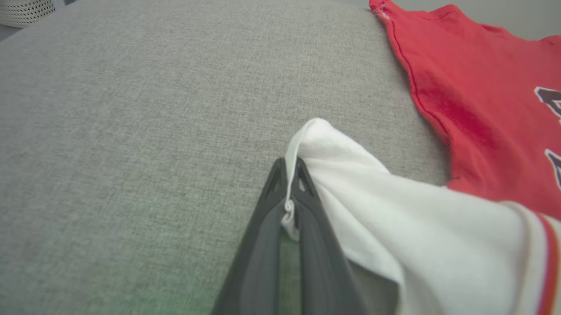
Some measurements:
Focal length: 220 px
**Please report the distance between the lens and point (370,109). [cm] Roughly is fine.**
14 centimeters

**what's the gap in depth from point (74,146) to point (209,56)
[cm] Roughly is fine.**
5 centimeters

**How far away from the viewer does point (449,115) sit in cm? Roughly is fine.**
13 centimeters

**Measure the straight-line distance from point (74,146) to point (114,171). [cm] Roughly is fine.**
3 centimeters

